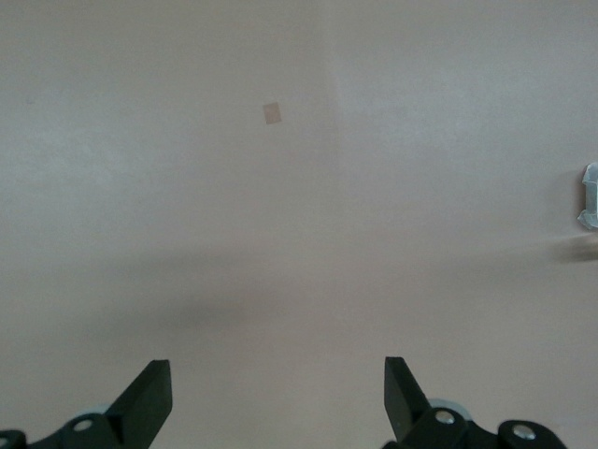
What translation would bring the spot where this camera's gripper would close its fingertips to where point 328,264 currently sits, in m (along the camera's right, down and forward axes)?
(0.053, -0.005, 0.421)

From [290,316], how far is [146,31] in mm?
494

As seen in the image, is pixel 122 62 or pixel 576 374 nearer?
pixel 122 62

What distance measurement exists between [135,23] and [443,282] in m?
0.623

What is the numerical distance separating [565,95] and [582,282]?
29.9 centimetres

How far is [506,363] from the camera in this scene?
0.606m

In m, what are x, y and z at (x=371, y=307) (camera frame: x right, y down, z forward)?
(0.114, 0.129, 0.594)

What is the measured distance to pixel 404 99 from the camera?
550 millimetres

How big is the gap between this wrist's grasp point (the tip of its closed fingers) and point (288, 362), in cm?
47.3

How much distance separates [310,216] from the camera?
0.575 m

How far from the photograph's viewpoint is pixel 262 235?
0.580 m

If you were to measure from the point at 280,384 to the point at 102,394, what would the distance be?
0.308m

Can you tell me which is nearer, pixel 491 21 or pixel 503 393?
pixel 491 21

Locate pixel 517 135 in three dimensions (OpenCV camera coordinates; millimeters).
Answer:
(333, -144, 556)

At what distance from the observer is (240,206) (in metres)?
0.574

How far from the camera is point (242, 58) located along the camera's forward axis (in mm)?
543

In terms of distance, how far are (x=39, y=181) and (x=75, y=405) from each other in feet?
1.260

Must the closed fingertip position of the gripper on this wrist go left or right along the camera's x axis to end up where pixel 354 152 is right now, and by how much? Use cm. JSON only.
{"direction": "right", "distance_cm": 9.2}

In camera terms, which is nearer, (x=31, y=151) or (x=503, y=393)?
(x=31, y=151)

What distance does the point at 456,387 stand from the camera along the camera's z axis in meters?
0.612

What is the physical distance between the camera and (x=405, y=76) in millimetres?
545

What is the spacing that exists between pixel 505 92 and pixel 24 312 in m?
0.849

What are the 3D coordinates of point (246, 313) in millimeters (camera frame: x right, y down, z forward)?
(-92, 140, 597)

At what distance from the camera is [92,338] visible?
60.4 centimetres

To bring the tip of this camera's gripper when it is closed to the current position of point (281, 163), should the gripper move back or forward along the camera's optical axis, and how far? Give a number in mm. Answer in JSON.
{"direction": "forward", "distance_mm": 400}
